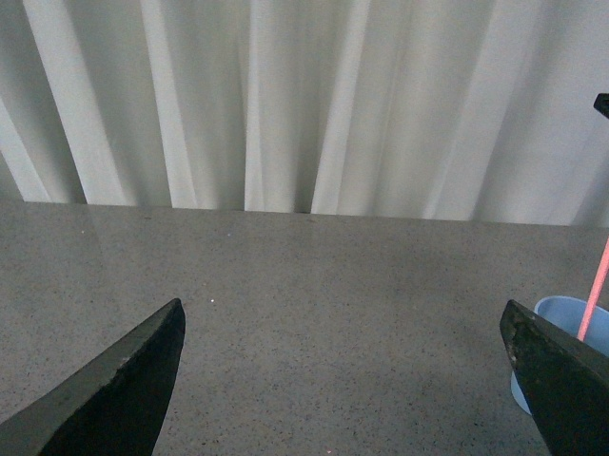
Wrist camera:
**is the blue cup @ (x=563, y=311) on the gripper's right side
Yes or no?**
Yes.

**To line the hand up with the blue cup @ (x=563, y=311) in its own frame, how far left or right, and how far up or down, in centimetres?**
Right 23.6 centimetres, down 17.1 centimetres.

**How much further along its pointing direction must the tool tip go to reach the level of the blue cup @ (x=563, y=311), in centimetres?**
19.2 centimetres.

